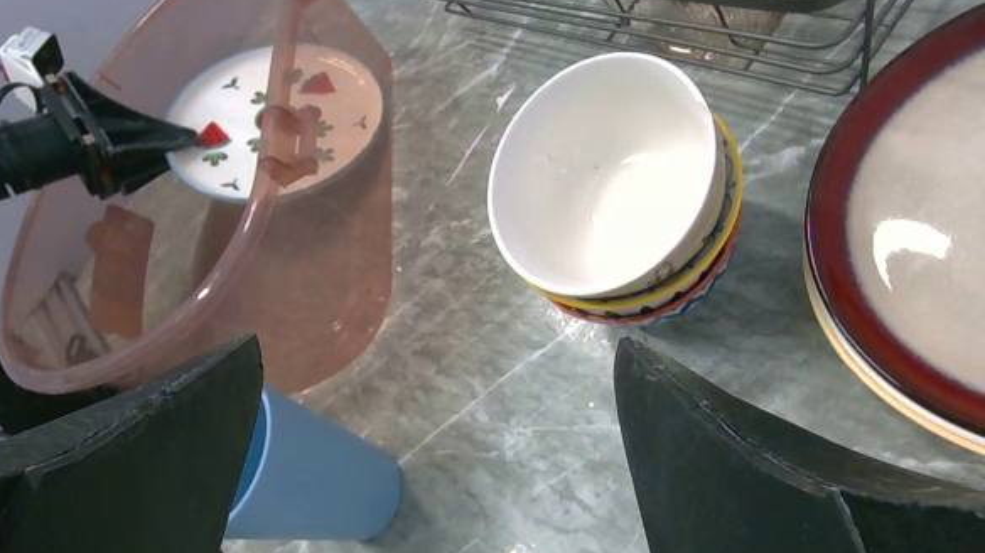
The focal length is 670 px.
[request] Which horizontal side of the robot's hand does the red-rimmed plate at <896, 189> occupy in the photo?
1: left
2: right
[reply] 2
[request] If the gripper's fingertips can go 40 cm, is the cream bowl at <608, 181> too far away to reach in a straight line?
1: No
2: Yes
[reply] 1
